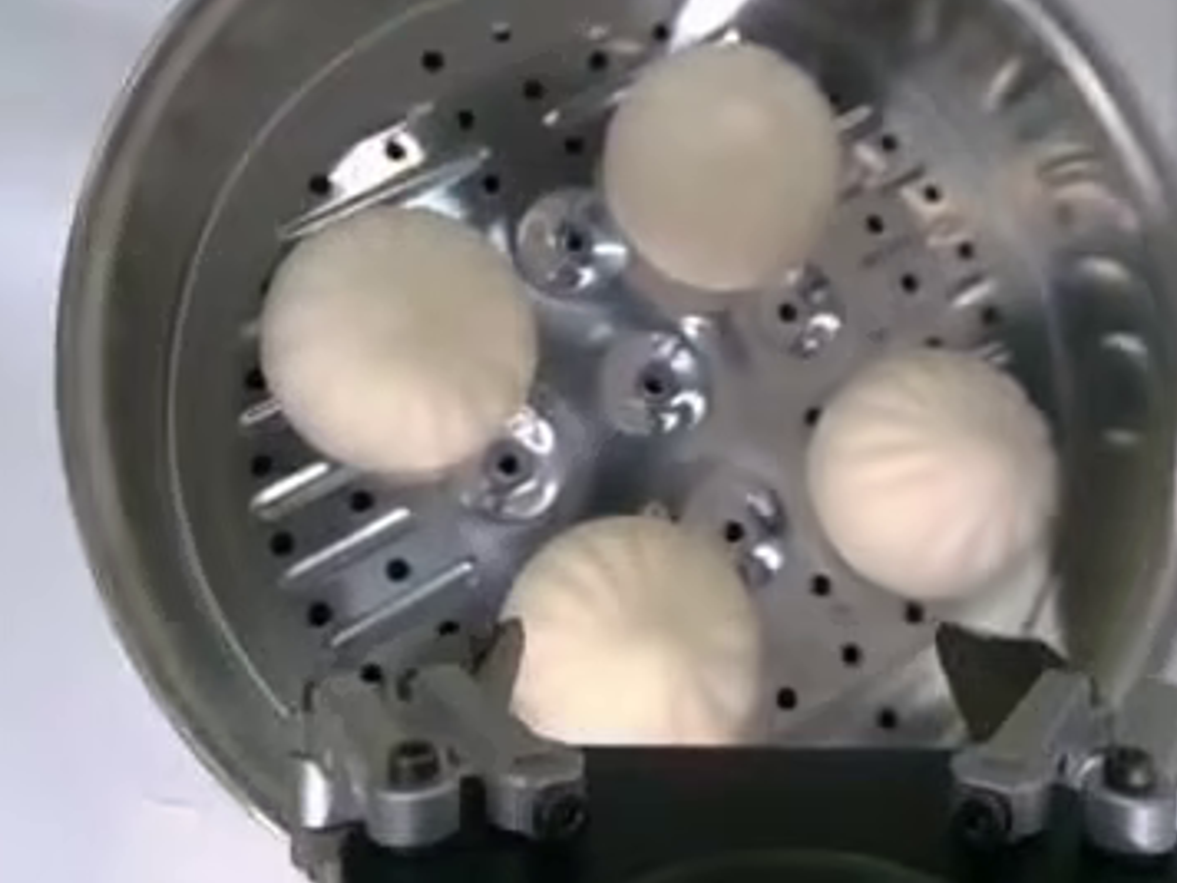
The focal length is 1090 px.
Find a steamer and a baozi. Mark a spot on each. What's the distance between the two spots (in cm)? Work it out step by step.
Steamer: at (143, 272), depth ~ 27.4 cm
Baozi: at (729, 157), depth ~ 31.3 cm
Gap in the image plane ~ 15.5 cm
Depth gap = 31.3 - 27.4 = 3.9 cm
Straight-line distance = sqrt(gap in the image plane**2 + depth gap**2) = sqrt(15.5**2 + 3.9**2) = 16.0 cm
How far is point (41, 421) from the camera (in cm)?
44.2
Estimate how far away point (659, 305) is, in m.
0.345
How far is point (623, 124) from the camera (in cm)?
32.6
